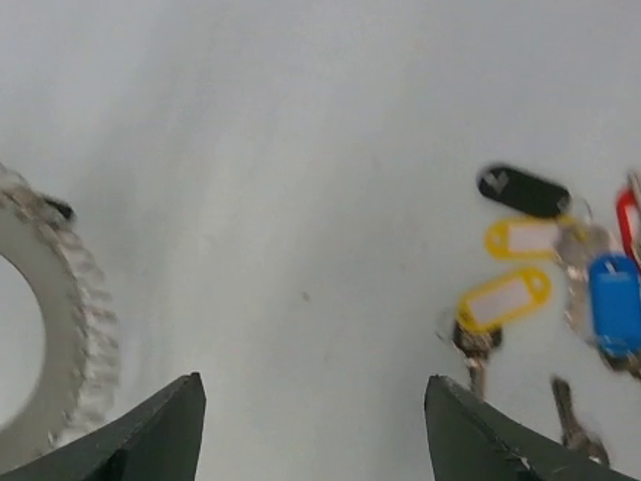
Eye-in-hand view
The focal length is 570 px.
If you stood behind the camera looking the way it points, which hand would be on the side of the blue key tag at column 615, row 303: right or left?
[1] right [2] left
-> [1]
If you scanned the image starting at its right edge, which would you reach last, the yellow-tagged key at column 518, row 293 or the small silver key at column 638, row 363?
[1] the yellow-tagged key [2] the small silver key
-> [1]
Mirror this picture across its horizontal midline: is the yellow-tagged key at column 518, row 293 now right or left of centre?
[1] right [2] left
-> [1]
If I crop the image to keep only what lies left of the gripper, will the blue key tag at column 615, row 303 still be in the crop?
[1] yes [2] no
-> [2]
